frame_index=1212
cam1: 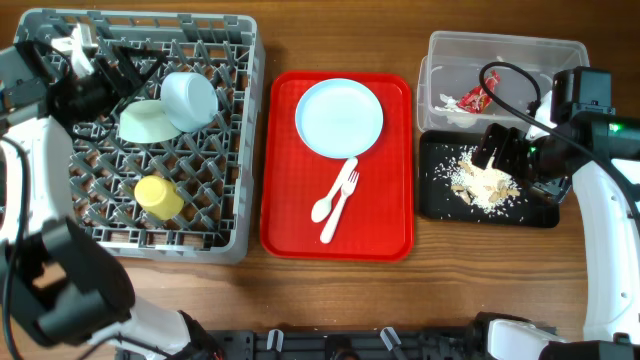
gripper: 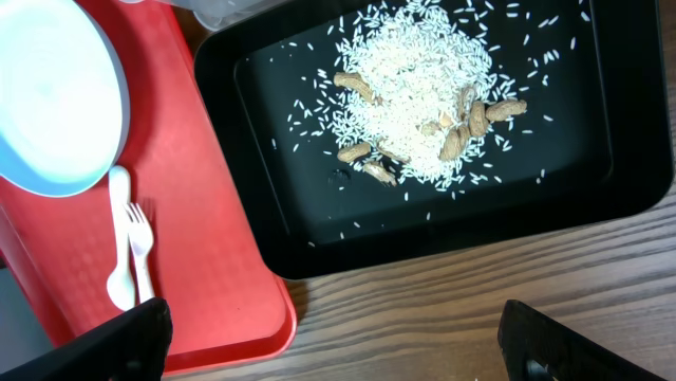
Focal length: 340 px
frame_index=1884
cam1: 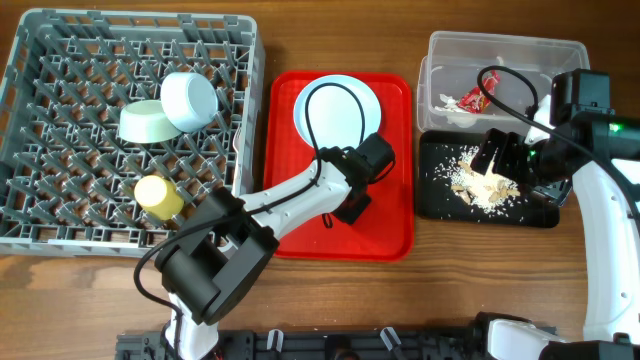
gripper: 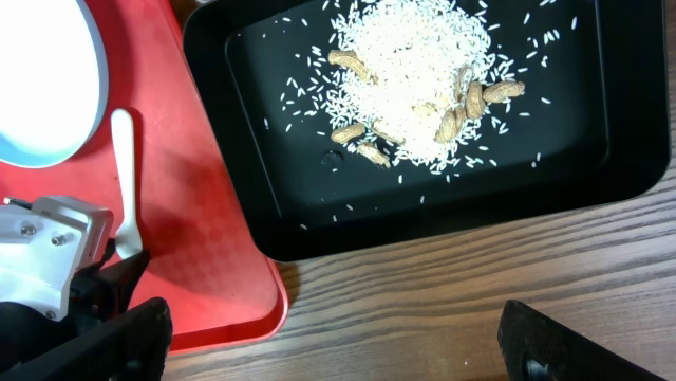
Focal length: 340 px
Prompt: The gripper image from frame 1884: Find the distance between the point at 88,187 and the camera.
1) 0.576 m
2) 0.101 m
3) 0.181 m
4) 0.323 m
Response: 4

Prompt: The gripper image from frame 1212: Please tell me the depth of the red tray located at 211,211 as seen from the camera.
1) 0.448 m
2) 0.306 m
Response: 2

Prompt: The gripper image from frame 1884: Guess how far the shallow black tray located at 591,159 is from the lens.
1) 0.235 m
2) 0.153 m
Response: 1

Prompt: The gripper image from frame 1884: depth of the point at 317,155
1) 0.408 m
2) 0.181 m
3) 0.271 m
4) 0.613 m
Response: 3

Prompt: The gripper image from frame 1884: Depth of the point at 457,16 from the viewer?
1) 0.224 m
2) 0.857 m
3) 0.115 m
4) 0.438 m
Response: 1

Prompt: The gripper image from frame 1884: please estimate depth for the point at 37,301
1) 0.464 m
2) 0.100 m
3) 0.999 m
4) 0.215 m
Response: 4

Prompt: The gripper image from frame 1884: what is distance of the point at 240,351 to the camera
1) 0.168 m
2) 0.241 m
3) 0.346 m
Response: 3

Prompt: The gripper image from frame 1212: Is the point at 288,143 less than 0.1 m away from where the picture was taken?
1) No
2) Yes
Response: 1

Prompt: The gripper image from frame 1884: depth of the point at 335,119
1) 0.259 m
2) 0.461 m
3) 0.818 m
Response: 1

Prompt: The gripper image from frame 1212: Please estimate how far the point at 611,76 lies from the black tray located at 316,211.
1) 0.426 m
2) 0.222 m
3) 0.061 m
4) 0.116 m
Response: 2

